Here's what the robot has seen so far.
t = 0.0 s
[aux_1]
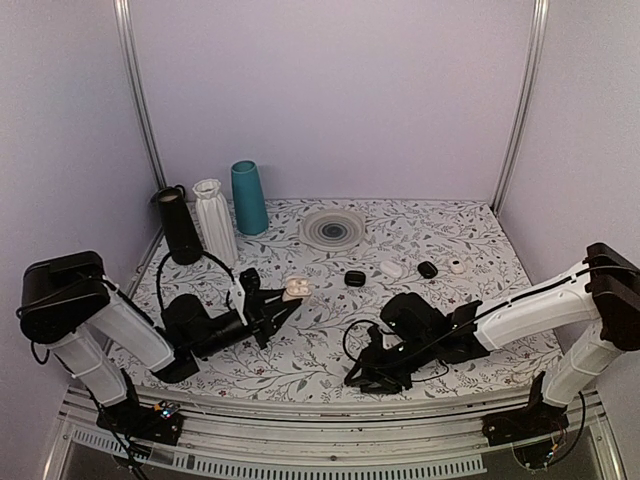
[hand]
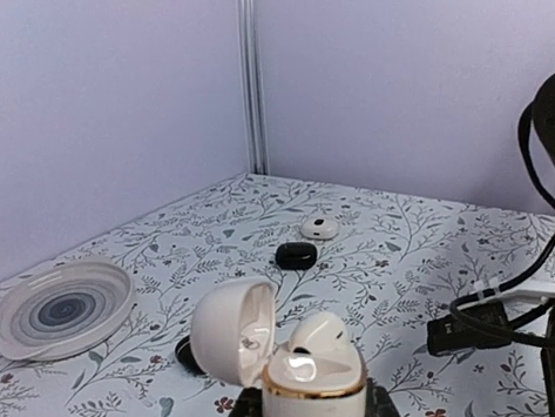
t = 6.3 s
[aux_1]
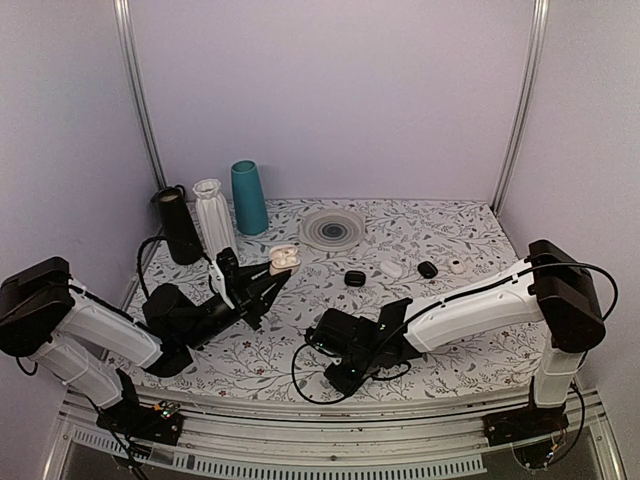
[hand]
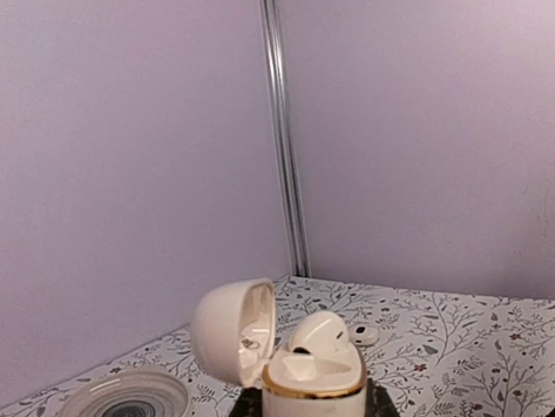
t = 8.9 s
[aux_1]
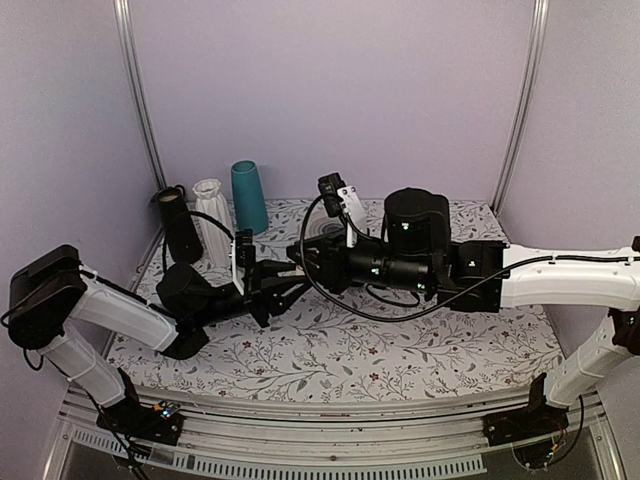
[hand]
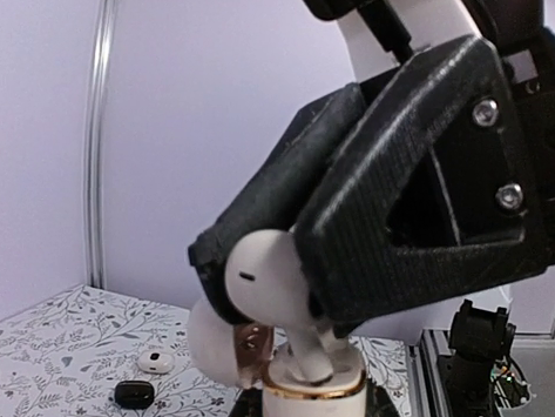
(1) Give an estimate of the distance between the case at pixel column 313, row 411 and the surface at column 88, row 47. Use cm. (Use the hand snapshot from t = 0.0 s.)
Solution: 66.4
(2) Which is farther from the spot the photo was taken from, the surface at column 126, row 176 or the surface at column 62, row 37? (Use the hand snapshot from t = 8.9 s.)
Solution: surface at column 126, row 176
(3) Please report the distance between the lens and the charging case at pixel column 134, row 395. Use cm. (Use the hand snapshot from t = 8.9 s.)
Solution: 45.2
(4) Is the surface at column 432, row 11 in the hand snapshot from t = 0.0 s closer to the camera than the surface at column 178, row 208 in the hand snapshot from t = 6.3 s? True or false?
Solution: true
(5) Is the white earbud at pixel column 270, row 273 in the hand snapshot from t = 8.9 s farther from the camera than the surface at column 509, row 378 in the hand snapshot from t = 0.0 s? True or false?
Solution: false
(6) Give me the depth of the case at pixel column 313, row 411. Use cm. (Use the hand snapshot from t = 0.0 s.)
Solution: 6.7
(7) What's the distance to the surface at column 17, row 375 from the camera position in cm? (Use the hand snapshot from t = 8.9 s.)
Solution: 46.4
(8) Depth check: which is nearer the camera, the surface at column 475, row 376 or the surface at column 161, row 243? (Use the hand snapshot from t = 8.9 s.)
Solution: surface at column 475, row 376
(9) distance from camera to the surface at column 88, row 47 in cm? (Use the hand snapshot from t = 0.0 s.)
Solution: 56.9
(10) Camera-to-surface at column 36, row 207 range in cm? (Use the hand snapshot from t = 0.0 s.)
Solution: 54.9
